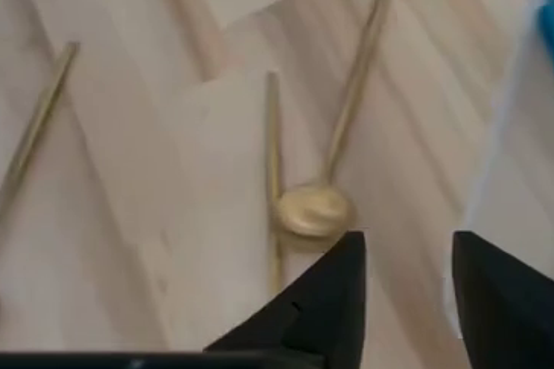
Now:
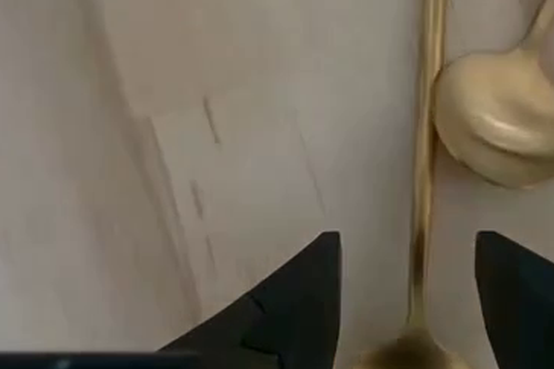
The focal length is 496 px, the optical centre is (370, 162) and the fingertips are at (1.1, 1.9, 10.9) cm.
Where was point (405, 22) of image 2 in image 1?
[260, 179]
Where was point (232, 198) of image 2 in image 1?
[181, 284]
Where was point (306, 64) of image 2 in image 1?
[213, 207]
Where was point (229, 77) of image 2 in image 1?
[175, 217]
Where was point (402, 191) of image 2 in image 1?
[265, 273]
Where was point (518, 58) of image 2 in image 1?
[320, 184]
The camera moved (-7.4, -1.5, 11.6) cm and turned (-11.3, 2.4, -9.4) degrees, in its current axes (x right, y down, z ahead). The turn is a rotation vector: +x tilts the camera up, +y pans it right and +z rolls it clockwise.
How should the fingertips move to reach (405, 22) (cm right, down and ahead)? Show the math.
In image 1: (260, 179)
Lens distortion: small
With the camera's turn undone = (260, 179) rotated by (11.3, -2.4, 9.4) degrees = (243, 60)
Disparity in x = 243 - 405 = -162 px
Pixels from centre = 243 - 370 = -127 px
Depth = (focal length * move right - pixels from centre * move ahead) / disparity = (496 * (-7.4) - (-127) * 11.6) / (-162) = (-3670.4 - (-1473.2)) / (-162) = -2197.2 / (-162) = 13.6 cm
Right of the camera = (x - centre x) * depth / focal length = (405 - 370) * 13.6 / 496 = 1.0 cm
Down from the camera = (y - centre y) * depth / focal length = (22 - 162) * 13.6 / 496 = -3.8 cm
Offset = (right, down, depth) - fingertips = (1.0, -3.8, 13.6) - (1.1, 1.9, 10.9) = (-0.1, -5.7, 2.7) cm
Between the fingers? no
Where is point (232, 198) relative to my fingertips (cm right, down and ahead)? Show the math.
In image 1: (181, 284)
Lens distortion: small
With the camera's turn undone = (181, 284) rotated by (11.3, -2.4, 9.4) degrees = (152, 152)
Disparity in x = 152 - 232 = -80 px
Pixels from centre = 152 - 370 = -218 px
Depth = (focal length * move right - pixels from centre * move ahead) / disparity = (496 * (-7.4) - (-218) * 11.6) / (-80) = (-3670.4 - (-2528.8)) / (-80) = -1141.6 / (-80) = 14.3 cm
Right of the camera = (x - centre x) * depth / focal length = (232 - 370) * 14.3 / 496 = -4.0 cm
Down from the camera = (y - centre y) * depth / focal length = (198 - 162) * 14.3 / 496 = 1.0 cm
Offset = (right, down, depth) - fingertips = (-4.0, 1.0, 14.3) - (1.1, 1.9, 10.9) = (-5.1, -0.9, 3.4) cm
Between the fingers? no
